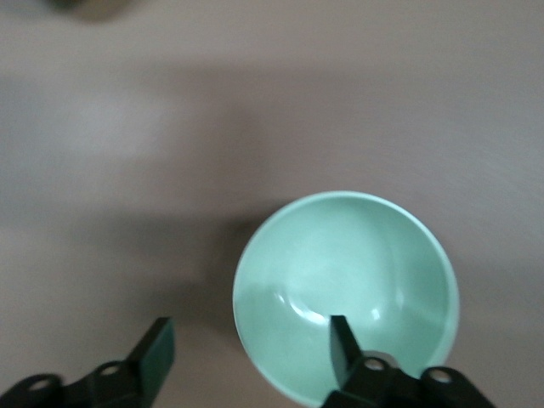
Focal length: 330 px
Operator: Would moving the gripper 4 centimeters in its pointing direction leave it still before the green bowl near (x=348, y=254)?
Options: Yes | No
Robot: Yes
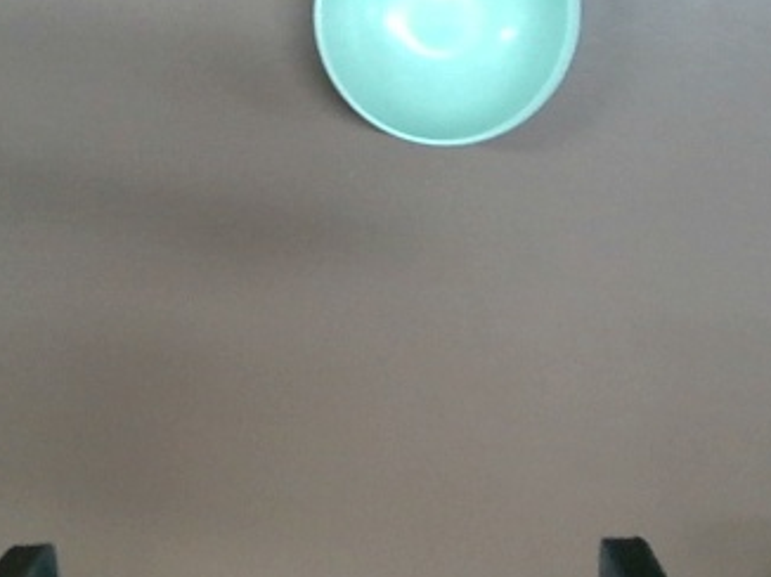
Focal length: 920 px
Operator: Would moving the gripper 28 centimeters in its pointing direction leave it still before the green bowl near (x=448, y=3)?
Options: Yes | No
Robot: Yes
